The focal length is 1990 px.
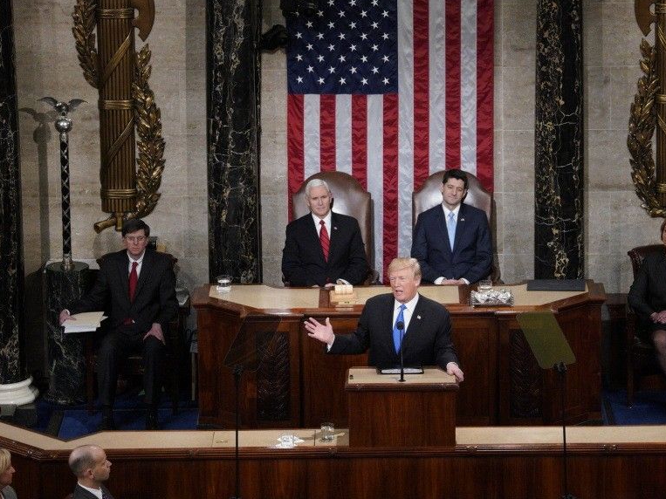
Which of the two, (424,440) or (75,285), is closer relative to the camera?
(424,440)

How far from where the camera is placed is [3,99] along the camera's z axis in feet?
49.4

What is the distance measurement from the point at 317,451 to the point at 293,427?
254 cm

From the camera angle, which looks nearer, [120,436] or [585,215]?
[120,436]

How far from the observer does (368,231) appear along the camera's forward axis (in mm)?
15724

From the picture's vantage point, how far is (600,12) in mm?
15375

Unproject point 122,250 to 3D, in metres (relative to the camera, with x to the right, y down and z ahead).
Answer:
(-1.64, 0.01, 15.55)

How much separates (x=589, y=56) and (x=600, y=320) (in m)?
2.37

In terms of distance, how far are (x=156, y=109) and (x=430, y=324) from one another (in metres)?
3.80

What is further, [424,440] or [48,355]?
[48,355]

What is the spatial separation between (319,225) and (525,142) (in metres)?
1.88

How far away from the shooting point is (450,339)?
42.8ft

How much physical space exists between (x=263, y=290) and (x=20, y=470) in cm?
331

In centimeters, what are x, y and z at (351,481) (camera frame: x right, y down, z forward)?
(11, 134, 1162)

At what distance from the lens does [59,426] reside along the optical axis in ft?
48.9

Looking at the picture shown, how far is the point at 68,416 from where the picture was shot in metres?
15.1

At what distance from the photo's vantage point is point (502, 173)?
15744 millimetres

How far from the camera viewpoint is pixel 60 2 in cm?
1539

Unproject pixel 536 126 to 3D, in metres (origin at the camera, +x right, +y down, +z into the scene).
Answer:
(1.57, -0.95, 15.28)

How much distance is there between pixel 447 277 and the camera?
1500cm

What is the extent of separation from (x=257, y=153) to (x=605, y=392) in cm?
331
